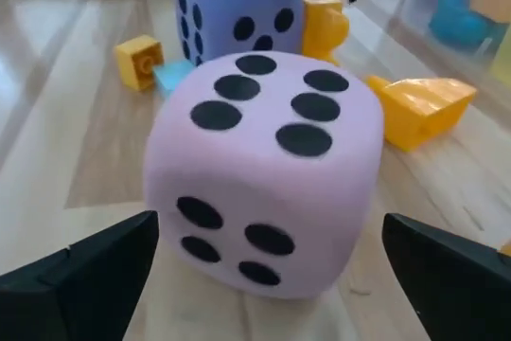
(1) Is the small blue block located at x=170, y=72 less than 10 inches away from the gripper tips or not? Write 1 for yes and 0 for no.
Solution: 1
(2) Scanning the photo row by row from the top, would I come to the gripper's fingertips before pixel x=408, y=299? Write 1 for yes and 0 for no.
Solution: 1
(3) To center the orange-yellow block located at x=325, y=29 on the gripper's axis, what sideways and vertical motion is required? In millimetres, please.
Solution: Right: 51 millimetres, then up: 75 millimetres
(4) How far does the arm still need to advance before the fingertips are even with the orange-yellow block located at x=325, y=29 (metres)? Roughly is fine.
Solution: 0.16 metres
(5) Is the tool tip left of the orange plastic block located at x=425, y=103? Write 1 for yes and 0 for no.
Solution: 1
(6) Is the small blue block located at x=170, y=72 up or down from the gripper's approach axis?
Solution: Up
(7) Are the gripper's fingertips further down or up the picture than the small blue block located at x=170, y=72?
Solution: Down
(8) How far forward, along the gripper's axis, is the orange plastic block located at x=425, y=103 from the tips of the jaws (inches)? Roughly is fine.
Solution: 4 inches
